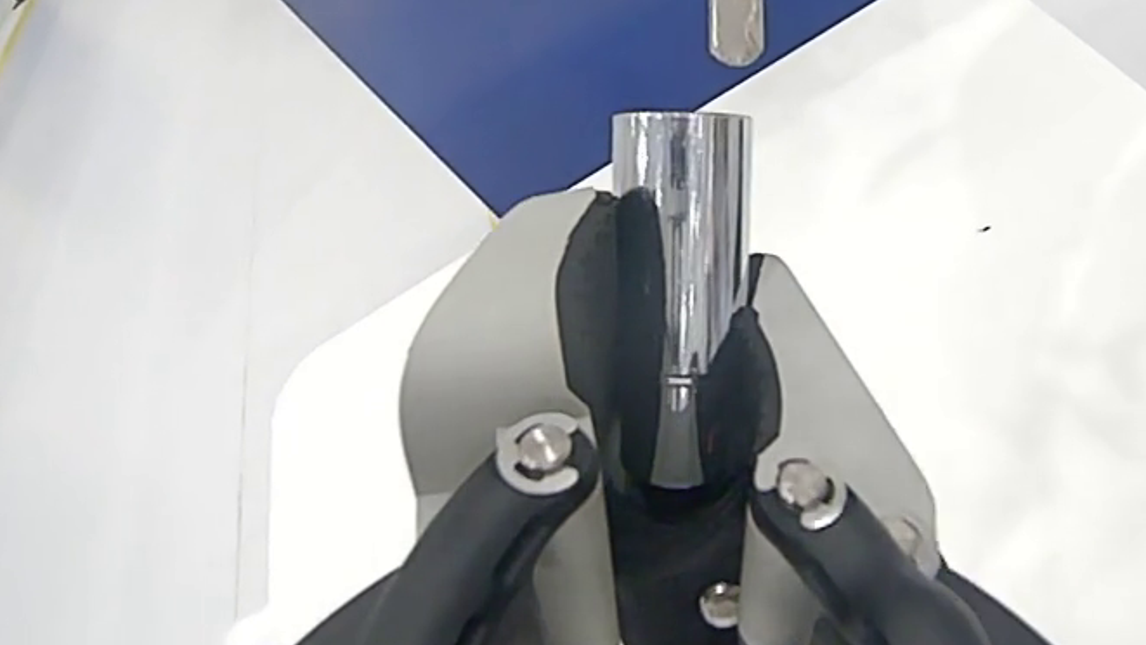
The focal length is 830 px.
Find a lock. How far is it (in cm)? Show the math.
Pixel: (680, 250)
Edge pixels: (680, 113), (680, 488)
Size in the image = 488 - 113 = 375 px
Real size ≈ 4.9 cm
Depth = focal length * real size / size in the image = 830 * 4.9 / 375 = 10.8 cm
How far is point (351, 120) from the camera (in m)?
2.064
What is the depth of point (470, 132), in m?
0.636
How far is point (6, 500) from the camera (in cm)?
184.8
